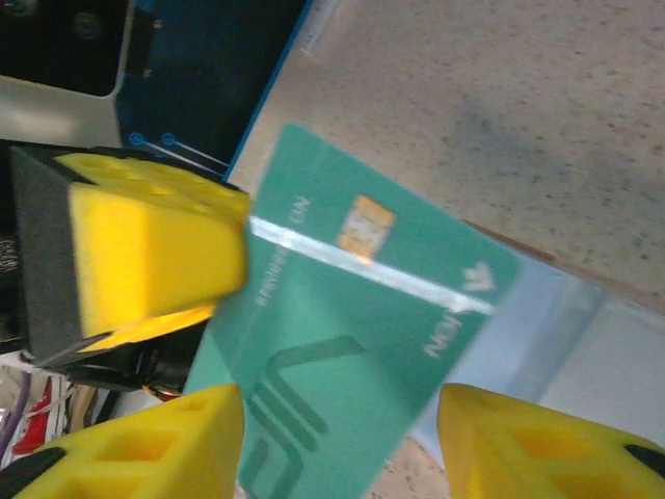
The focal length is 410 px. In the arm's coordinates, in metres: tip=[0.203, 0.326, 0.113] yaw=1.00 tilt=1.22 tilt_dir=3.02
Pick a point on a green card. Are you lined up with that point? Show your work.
Green card: pixel (353, 312)
Where the gripper would land, going straight down: (340, 404)
Gap right in the image ≈ 0.019 m
Gap up in the image ≈ 0.013 m
Image right, in the arm's axes = (cos(yaw), sin(yaw)) = (cos(1.00), sin(1.00)) = (0.540, 0.841)
Image up, in the arm's axes = (-sin(yaw), cos(yaw)) = (-0.841, 0.540)
Move = gap right × image right + gap up × image up = 0.019 × (0.540, 0.841) + 0.013 × (-0.841, 0.540) = (-0.001, 0.023) m
New position = tip + move = (0.203, 0.326) + (-0.001, 0.023) = (0.202, 0.349) m
Length of the move = √((-0.001)² + 0.023²) = 0.023 m
Lined up (within 0.02 m)? 0.023 ≥ 0.02, so no
